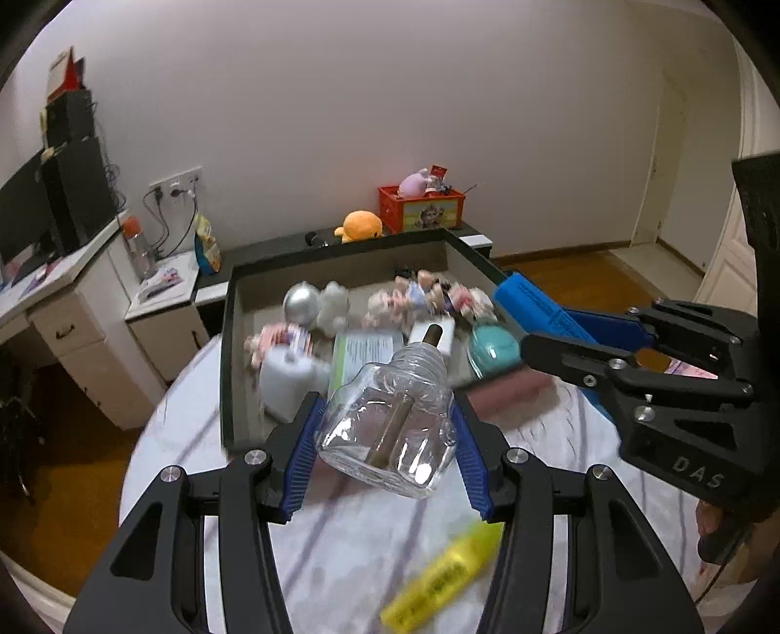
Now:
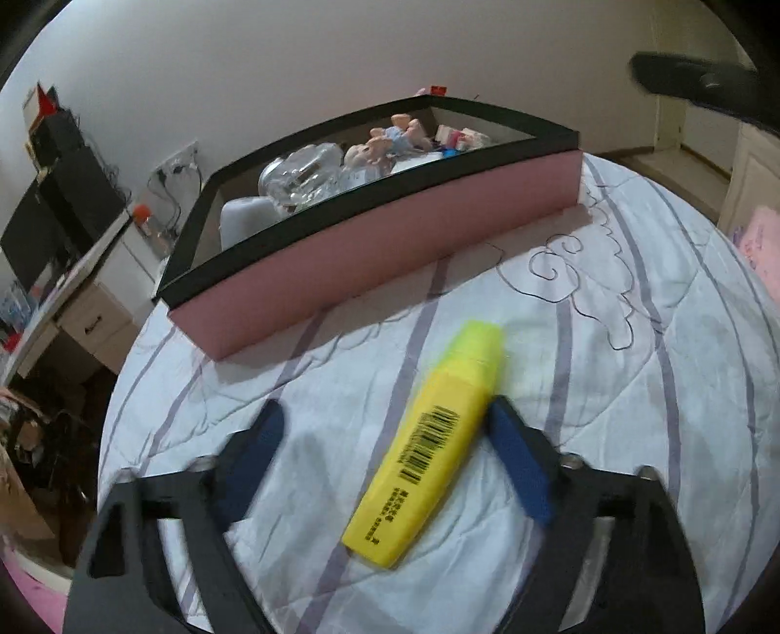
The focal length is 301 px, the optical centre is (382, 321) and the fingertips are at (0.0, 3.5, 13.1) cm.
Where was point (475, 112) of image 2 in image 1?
[483, 268]
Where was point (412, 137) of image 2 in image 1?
[433, 302]
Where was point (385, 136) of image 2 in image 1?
[409, 295]
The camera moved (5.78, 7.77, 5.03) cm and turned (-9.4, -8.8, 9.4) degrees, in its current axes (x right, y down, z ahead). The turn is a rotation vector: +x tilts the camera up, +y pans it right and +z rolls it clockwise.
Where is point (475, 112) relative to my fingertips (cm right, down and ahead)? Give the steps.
Match in image 1: (483, 268)
Lens distortion: too large to triangulate
Depth by eye ~ 22.8 cm
Right of the camera ~ 8.9 cm
Down from the camera ~ -20.1 cm
Offset = (right, down, depth) - fingertips = (8.9, -20.1, 22.8) - (0.0, 3.5, 13.1) = (8.9, -23.6, 9.7) cm
Is that point where the fingertips would close? no
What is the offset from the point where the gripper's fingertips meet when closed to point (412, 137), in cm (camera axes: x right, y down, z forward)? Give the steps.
Match in image 1: (433, 302)
Lens distortion: too large to triangulate
Depth by eye ~ 21.2 cm
Right of the camera ~ 2.5 cm
Down from the camera ~ -15.0 cm
Offset = (right, down, depth) - fingertips = (2.5, -15.0, 21.2) - (0.0, 3.5, 13.1) = (2.5, -18.5, 8.1) cm
Is that point where the fingertips would close? no
